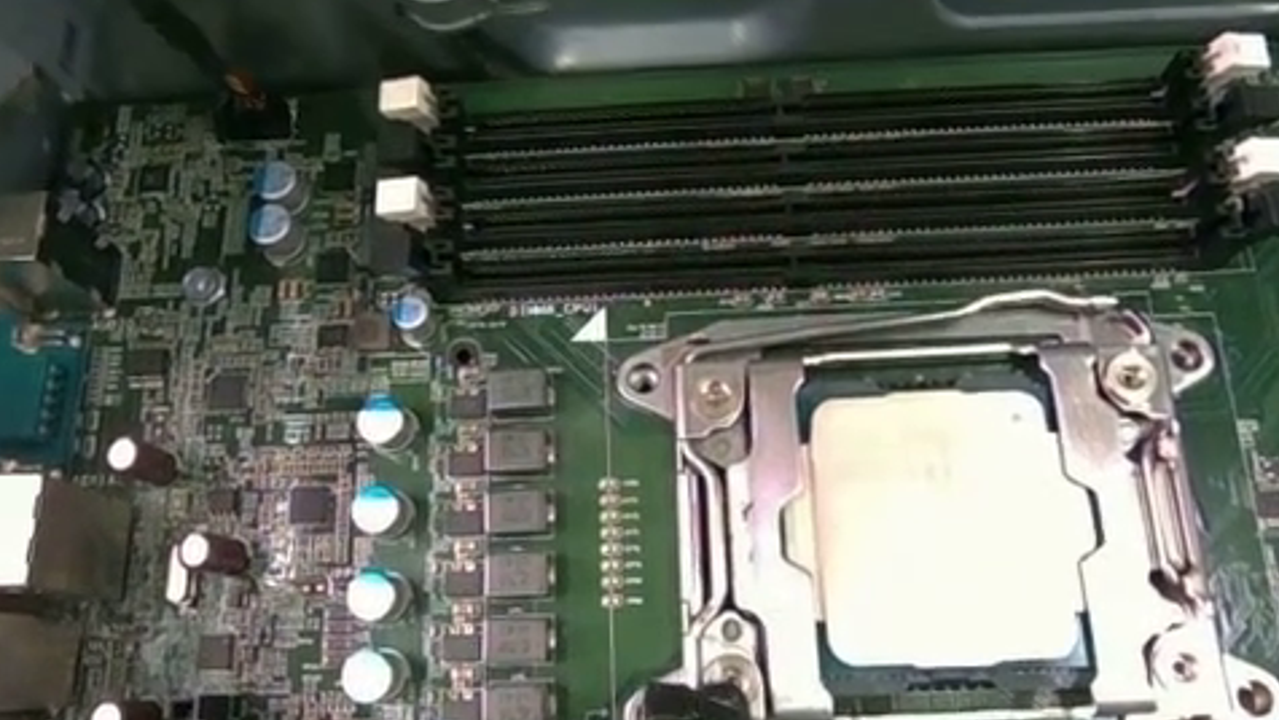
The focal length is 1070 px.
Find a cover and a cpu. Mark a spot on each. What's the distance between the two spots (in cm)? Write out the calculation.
Cover: at (759, 495), depth ≈ 17.3 cm
Cpu: at (949, 522), depth ≈ 16.9 cm
Offset across the image ≈ 3.0 cm
Depth offset = 17.3 − 16.9 = 0.4 cm
Distance = √(offset across the image² + depth offset²) = √(3.0² + 0.4²) = 3.0 cm
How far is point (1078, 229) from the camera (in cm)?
19.0
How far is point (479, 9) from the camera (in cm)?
19.2
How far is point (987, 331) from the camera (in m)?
0.184
